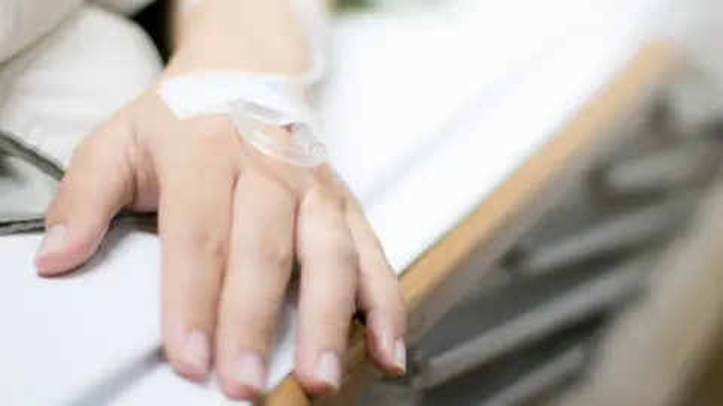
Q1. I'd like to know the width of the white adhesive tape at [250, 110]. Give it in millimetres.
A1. I'd estimate 23 mm.

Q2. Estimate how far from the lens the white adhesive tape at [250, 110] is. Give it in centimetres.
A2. It's 61.3 cm away.

